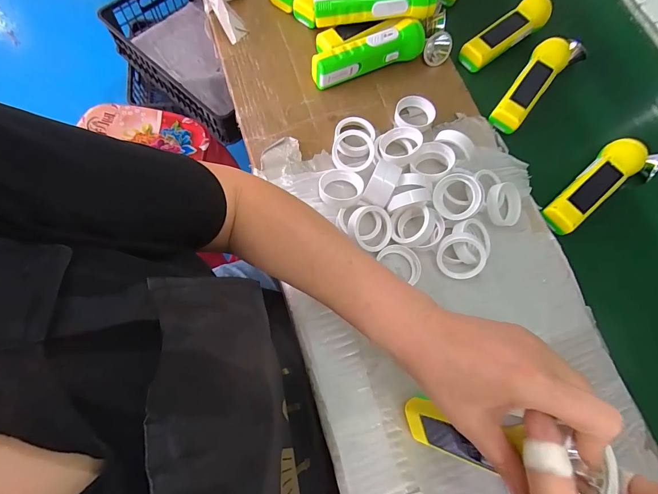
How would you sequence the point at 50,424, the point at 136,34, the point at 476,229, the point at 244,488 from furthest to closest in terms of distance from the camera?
1. the point at 136,34
2. the point at 476,229
3. the point at 244,488
4. the point at 50,424

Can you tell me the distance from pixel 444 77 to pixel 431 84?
0.072 ft

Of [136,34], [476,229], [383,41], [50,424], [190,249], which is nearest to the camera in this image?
[50,424]

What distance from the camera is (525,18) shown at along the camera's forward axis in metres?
0.472

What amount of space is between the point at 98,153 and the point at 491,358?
270 millimetres

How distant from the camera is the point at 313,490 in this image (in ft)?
1.513

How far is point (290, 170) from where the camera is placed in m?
0.422

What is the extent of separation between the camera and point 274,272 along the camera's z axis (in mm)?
292

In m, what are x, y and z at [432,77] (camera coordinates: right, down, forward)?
(0.149, -0.245, 0.488)

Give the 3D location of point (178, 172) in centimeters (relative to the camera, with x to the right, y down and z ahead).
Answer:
(-11.3, -5.6, 25.3)

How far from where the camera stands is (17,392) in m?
0.119

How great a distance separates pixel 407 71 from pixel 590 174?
0.896 ft

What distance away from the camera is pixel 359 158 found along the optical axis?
43.8 centimetres

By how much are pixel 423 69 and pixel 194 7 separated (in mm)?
976

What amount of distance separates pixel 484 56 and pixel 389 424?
1.599 ft

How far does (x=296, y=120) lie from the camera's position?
44.6 cm

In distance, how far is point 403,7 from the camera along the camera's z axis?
1.386ft

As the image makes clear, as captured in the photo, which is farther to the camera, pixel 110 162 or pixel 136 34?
pixel 136 34

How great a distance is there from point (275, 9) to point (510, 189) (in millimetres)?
414

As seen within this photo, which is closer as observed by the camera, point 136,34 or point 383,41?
point 383,41

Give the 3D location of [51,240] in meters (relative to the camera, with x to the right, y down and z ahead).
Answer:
(-0.127, -0.003, 0.155)

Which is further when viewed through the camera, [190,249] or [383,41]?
[383,41]

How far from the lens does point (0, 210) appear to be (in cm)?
13.8
